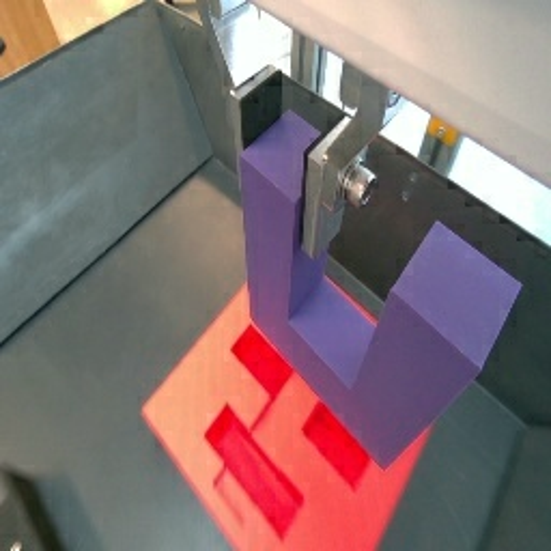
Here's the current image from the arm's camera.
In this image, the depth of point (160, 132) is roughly 546 mm.
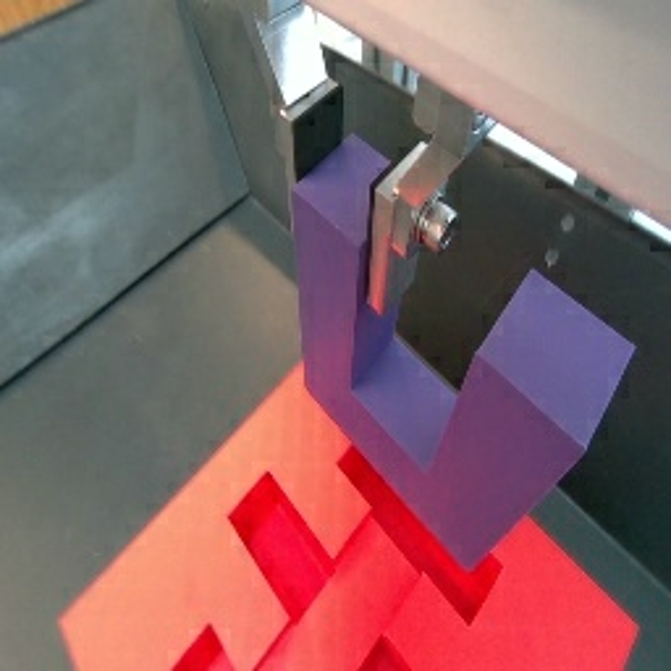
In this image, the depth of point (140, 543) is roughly 253 mm.
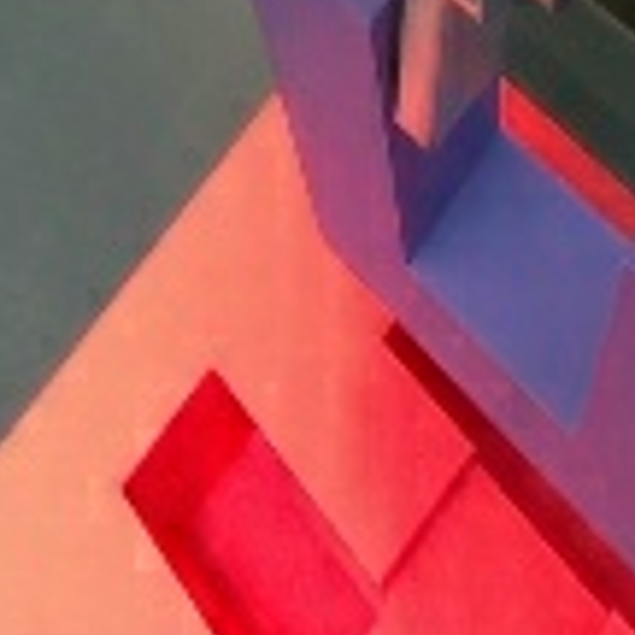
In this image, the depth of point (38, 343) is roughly 320 mm.
